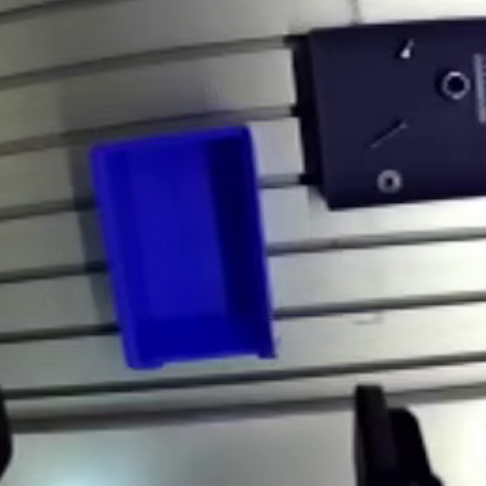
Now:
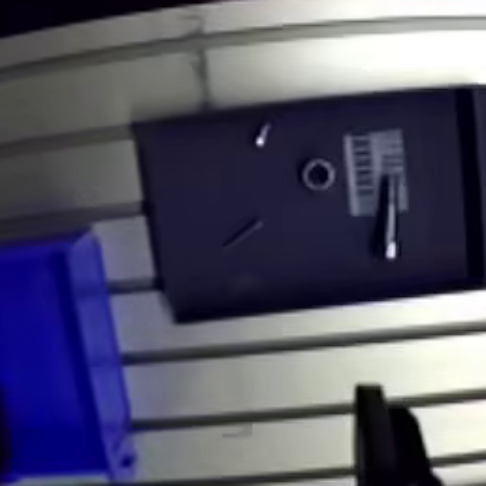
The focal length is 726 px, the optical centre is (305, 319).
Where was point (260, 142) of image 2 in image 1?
[405, 55]
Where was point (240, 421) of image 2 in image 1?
[373, 308]
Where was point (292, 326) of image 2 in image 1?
[425, 221]
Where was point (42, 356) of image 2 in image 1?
[190, 248]
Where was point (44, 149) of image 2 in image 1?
[204, 55]
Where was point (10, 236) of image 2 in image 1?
[166, 134]
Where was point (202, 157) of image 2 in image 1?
[354, 66]
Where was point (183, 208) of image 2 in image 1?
[336, 110]
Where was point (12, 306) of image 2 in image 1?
[164, 199]
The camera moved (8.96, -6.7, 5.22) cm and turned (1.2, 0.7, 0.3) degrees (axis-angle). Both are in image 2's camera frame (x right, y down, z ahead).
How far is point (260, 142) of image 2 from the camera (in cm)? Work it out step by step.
In image 1: (405, 55)
Lens distortion: too large to triangulate
Estimated depth ≈ 42.5 cm
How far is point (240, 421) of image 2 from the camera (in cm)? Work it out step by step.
In image 1: (373, 308)
Lens distortion: small
With the camera's turn undone = (373, 308) rotated by (-1.2, -0.7, -0.3) degrees = (364, 323)
Shift in x = 364 − 240 = 124 px
Pixels from centre = 364 − 305 = 59 px
Depth = (focal length × move right − pixels from centre × move ahead) / shift = (726 × 8.96 − 59 × 5.22) / 124 = (6504.96 − 307.98) / 124 = 6196.98 / 124 = 50.0 cm
